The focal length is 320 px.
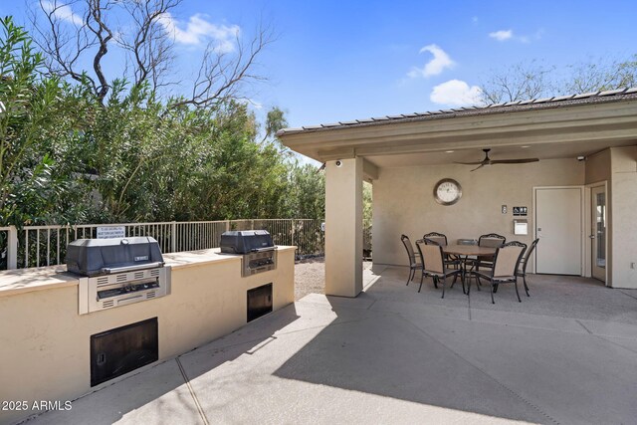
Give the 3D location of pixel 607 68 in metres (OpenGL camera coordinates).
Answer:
(11.72, 5.85, -12.88)

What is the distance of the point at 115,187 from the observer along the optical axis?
4453 mm

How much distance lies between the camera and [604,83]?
42.9ft

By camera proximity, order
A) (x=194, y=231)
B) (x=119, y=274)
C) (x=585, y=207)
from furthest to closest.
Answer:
(x=585, y=207) → (x=194, y=231) → (x=119, y=274)

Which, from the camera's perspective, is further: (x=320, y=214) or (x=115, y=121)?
(x=320, y=214)

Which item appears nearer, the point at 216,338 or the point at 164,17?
the point at 216,338

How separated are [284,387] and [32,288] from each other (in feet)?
6.38

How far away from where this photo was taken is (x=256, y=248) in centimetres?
420

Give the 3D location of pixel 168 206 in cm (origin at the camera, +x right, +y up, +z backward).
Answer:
(-275, 11, -584)

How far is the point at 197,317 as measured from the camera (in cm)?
338

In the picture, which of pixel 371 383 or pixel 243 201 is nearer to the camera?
pixel 371 383

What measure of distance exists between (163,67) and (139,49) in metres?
0.85

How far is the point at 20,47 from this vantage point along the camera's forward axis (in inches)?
123

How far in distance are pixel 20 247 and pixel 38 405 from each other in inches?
73.2

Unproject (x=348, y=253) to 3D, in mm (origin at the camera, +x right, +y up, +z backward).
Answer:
(532, -716, -5570)

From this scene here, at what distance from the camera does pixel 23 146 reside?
3127mm

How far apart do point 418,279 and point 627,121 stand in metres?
4.33

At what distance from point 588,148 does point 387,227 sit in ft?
15.2

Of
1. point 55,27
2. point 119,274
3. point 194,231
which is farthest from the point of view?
point 55,27

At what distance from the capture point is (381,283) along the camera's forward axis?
662 cm

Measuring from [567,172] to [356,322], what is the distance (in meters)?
6.60

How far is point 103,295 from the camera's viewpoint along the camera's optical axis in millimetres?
2516

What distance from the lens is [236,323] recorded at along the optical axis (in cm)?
388
